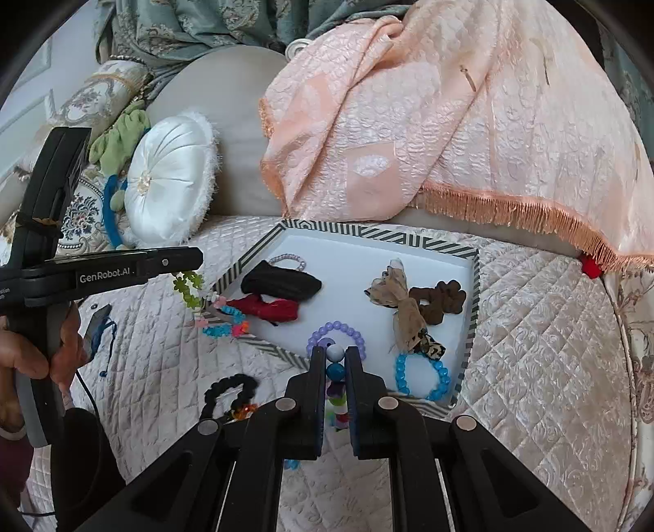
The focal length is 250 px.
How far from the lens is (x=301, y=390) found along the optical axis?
8.9 cm

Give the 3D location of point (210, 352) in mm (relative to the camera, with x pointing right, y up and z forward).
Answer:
(-155, -83, 299)

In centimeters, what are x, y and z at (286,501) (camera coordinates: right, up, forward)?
(-3.7, -18.5, 16.0)

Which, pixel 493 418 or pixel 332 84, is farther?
pixel 332 84

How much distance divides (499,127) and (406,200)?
217 mm

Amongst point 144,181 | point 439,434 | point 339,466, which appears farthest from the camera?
point 144,181

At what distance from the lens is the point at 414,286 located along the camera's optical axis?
323mm

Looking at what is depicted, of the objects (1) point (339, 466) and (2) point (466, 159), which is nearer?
(1) point (339, 466)

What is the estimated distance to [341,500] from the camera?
157mm

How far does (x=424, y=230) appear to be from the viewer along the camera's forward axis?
16.84 inches

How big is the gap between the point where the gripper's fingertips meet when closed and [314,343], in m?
0.156

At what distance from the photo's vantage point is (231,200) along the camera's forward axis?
2.111 ft

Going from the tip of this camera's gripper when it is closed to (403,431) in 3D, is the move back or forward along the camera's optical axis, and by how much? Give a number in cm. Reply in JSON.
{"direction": "back", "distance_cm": 6.6}

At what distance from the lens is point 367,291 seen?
0.325 metres

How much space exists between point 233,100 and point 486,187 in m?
0.570

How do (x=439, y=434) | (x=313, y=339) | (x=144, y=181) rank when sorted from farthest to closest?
(x=144, y=181) → (x=313, y=339) → (x=439, y=434)

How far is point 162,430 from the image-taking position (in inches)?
8.50

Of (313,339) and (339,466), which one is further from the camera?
(313,339)

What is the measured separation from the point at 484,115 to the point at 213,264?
559 mm

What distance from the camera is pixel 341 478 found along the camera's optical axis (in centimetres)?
17.4

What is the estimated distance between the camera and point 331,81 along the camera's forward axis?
32.7 centimetres

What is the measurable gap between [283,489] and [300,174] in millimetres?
477

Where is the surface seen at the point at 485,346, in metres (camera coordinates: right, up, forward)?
(0.179, -0.066, 0.243)

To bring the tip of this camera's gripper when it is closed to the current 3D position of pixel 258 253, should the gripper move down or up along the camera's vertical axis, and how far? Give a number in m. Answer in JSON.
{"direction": "up", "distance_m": 0.095}

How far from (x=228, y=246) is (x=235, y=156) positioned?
25.3 cm

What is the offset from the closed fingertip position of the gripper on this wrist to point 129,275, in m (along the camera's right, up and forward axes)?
(-0.137, 0.046, 0.004)

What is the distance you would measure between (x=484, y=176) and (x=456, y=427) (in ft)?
1.281
